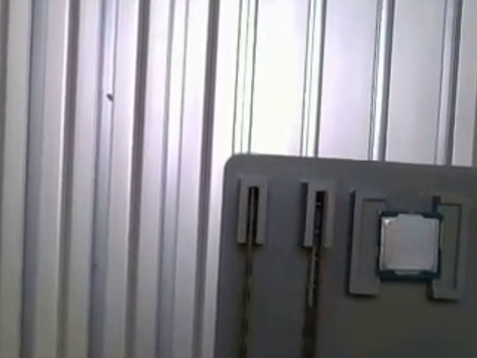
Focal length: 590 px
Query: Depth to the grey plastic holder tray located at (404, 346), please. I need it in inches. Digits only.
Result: 13.3
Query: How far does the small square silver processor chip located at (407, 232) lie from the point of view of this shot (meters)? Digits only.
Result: 0.323
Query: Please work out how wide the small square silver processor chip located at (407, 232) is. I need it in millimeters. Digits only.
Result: 33
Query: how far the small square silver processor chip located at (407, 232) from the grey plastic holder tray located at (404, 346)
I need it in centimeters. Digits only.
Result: 6.7
